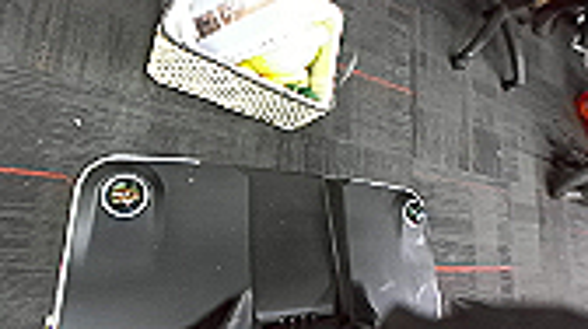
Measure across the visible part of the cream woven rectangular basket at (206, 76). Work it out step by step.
Real span ≈ 37.9 cm
Endpoints: (152, 51), (307, 125)
Apparent span = √((307 - 152)² + (125 - 51)²) = 172 px
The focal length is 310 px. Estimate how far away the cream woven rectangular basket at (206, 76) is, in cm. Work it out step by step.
Distance = focal length · real span / apparent span = 310 · 37.9 / 172 = 68.3 cm
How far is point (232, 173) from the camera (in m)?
0.48
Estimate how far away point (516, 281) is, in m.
1.35
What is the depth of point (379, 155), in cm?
103.3
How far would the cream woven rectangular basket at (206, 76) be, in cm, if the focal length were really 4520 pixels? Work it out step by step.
Distance = focal length · real span / apparent span = 4520 · 37.9 / 172 = 996.0 cm
